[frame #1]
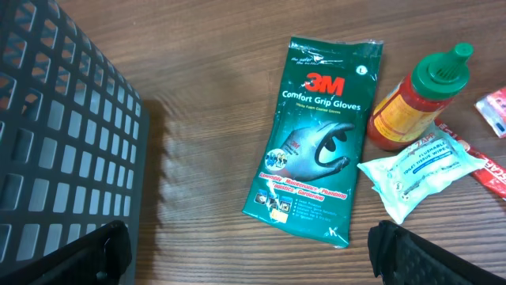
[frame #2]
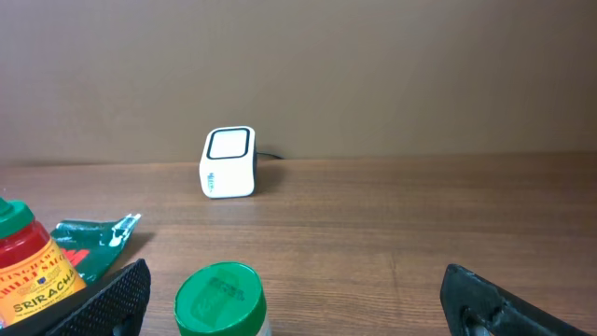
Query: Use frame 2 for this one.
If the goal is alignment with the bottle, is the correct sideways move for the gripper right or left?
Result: left
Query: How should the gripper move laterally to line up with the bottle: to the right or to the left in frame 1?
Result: right
